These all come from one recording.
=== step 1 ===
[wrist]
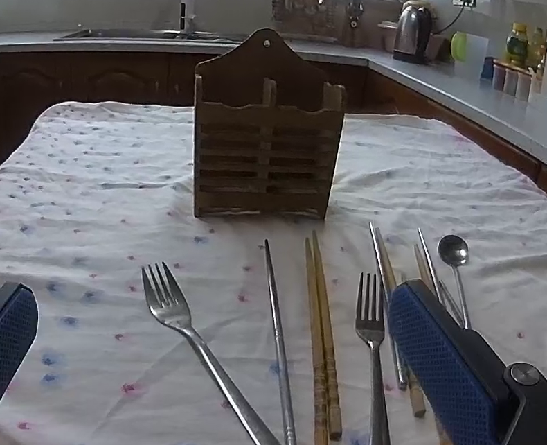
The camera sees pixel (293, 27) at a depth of 171 cm.
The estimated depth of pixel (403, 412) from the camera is 24 cm.
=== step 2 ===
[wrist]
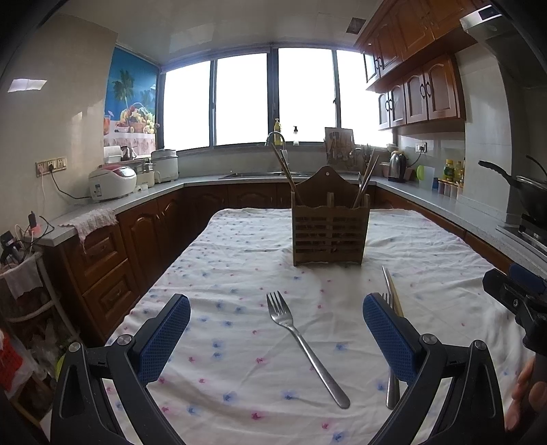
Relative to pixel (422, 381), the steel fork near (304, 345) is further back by 18 cm.
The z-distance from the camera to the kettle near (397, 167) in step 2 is 135 cm.
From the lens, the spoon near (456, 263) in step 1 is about 40 cm away.
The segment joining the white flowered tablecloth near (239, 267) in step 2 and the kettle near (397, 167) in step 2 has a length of 148 cm.
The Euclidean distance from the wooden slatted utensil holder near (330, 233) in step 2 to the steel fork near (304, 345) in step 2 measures 22 cm.
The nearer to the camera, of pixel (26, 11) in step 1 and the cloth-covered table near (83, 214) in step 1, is the cloth-covered table near (83, 214) in step 1.
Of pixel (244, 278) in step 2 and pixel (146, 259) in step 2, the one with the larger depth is pixel (146, 259) in step 2.
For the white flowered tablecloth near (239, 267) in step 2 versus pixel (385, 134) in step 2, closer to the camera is the white flowered tablecloth near (239, 267) in step 2.
